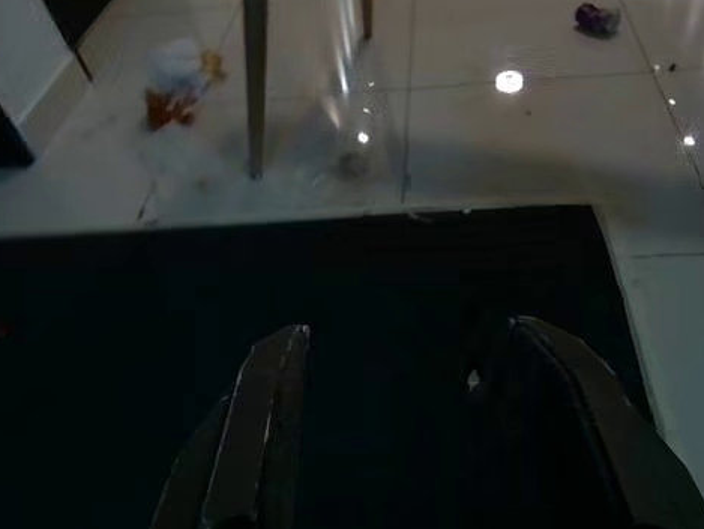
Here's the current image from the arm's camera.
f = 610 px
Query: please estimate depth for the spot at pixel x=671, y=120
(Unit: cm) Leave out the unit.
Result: 118.4
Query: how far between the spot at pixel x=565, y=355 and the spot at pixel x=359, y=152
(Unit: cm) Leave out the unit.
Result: 119.3
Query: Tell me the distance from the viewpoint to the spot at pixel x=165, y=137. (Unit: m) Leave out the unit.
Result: 1.393
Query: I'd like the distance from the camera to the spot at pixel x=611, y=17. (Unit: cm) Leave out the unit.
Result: 143.4
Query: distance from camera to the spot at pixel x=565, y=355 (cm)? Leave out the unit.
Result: 8.8
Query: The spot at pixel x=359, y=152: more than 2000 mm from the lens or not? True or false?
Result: false
